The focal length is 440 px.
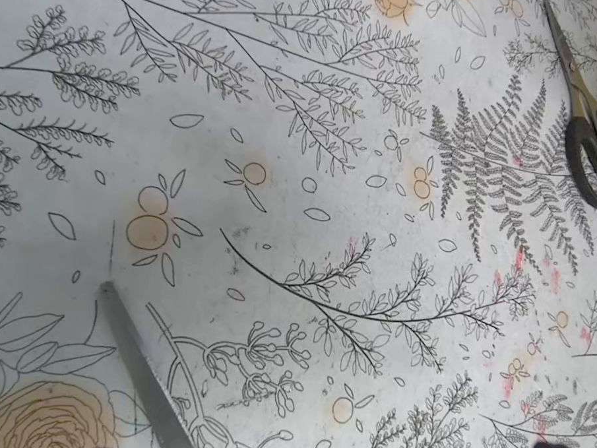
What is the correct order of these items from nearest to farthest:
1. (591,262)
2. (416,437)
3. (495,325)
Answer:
1. (416,437)
2. (495,325)
3. (591,262)

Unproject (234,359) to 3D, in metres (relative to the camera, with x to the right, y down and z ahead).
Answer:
(-0.021, 0.043, 0.155)

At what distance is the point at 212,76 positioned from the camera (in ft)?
0.532

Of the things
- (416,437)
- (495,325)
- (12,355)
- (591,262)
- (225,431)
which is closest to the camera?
(12,355)

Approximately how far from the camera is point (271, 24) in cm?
17.5

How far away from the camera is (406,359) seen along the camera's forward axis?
7.28 inches

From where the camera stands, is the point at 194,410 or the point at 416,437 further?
the point at 416,437

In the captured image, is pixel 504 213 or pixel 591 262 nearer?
pixel 504 213

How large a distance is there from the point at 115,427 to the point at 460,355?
0.140 m

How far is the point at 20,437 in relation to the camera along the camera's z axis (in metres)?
0.128

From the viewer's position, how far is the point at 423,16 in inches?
8.26

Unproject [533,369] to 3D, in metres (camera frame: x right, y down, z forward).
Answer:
(0.115, 0.066, 0.215)

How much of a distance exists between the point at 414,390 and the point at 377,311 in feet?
0.116

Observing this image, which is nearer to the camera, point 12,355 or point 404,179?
point 12,355

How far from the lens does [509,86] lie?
23.0 centimetres

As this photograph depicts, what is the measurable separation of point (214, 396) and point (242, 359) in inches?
0.56

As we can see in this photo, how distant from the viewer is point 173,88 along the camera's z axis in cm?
15.6

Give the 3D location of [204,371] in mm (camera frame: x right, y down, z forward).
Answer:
(-31, 46, 151)

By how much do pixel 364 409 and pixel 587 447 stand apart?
138 millimetres

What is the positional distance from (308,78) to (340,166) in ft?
0.118

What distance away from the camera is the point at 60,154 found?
0.139 metres

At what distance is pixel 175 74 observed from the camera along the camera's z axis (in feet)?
0.514

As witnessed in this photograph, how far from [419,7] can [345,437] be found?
181 mm
